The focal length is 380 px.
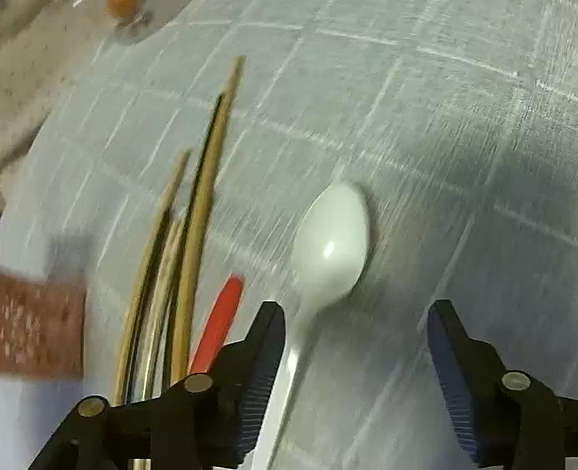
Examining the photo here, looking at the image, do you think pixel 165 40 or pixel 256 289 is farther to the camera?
pixel 165 40

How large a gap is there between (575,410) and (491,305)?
3.28 inches

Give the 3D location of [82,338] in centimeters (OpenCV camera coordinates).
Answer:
(-15.7, 7.7, 24.6)

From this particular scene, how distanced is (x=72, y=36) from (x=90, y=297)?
19.28 inches

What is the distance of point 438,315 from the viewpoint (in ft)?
0.327

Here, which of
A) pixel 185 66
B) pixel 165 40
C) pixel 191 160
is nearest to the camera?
pixel 191 160

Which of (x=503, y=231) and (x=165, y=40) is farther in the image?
(x=165, y=40)

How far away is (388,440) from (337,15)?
24.3cm

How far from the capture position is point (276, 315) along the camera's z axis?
0.113m

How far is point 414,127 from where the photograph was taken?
0.567 feet

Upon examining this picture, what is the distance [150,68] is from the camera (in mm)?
292

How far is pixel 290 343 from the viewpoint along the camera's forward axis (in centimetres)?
17.4

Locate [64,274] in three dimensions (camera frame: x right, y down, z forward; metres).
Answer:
(-0.187, 0.034, 0.272)

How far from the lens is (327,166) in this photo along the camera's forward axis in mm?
189

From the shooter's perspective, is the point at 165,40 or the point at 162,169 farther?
the point at 165,40

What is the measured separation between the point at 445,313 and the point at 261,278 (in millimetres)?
107

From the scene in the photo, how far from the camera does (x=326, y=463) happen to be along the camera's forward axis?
0.497ft

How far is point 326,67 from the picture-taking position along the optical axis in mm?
207

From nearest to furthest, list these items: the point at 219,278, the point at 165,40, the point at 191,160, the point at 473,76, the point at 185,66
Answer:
1. the point at 473,76
2. the point at 219,278
3. the point at 191,160
4. the point at 185,66
5. the point at 165,40

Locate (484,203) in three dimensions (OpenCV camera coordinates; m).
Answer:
(0.085, -0.013, 0.149)

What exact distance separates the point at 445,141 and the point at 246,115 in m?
0.120

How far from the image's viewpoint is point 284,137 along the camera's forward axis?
0.676 ft

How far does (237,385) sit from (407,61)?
181 millimetres
